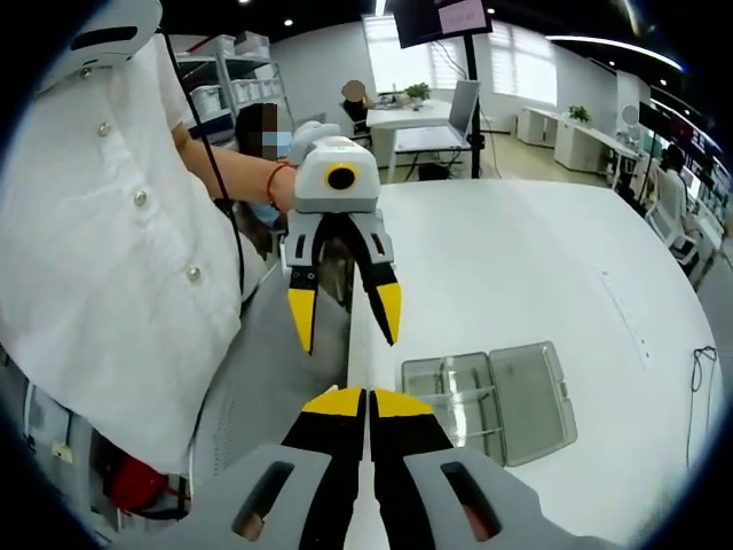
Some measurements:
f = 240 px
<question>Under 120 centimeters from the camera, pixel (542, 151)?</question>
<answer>No</answer>
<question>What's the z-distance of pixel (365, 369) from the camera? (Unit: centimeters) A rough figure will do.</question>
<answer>34 centimeters</answer>
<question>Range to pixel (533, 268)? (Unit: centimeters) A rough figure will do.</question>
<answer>42 centimeters</answer>
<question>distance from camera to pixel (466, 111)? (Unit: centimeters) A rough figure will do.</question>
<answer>64 centimeters</answer>
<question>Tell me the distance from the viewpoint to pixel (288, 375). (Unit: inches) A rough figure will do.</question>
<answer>11 inches</answer>
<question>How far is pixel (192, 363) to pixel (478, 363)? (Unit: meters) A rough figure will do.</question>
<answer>0.32 meters</answer>
